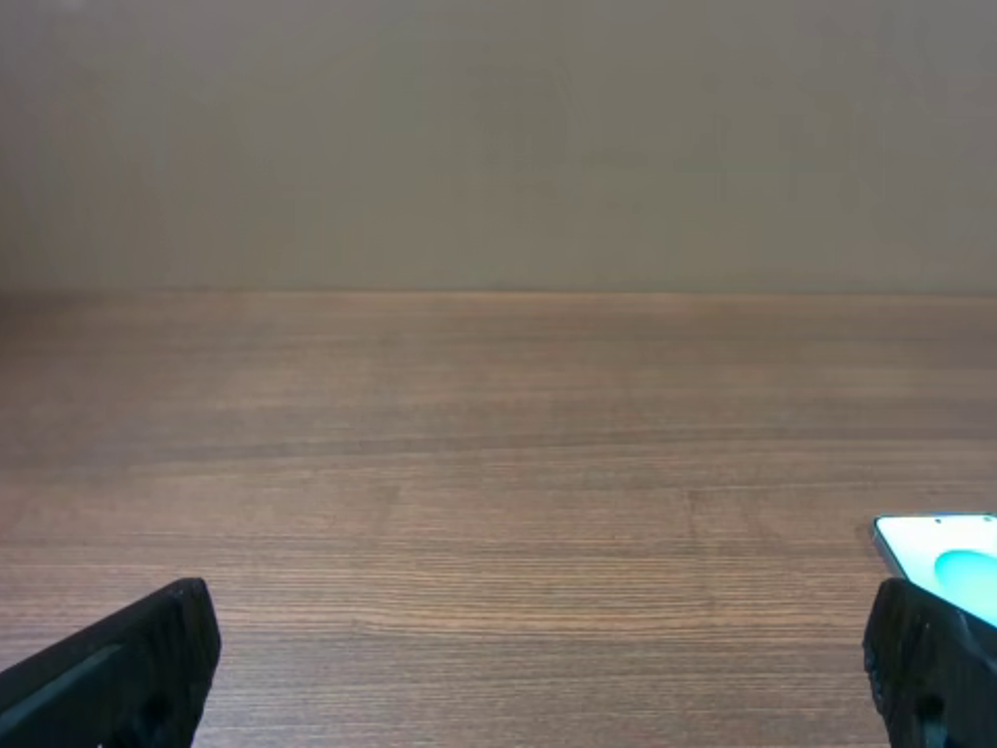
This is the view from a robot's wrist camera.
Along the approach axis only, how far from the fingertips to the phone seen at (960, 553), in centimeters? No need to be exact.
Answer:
About 19 cm.
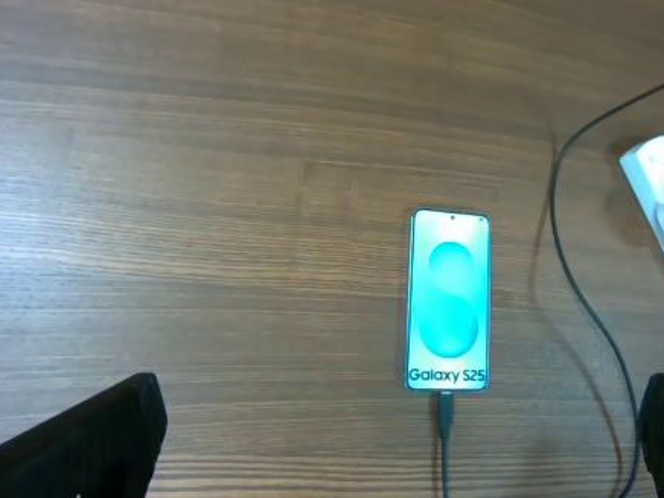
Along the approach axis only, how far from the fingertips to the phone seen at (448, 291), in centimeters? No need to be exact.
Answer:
About 27 cm.
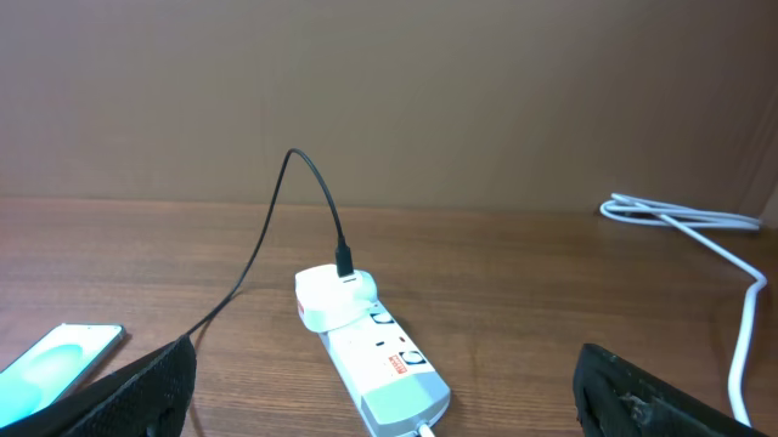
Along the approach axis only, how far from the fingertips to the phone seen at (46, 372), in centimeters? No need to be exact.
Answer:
About 16 cm.
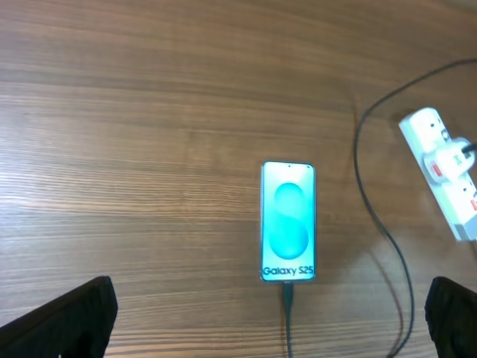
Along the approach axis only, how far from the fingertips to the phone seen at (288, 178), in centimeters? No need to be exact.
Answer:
About 30 cm.
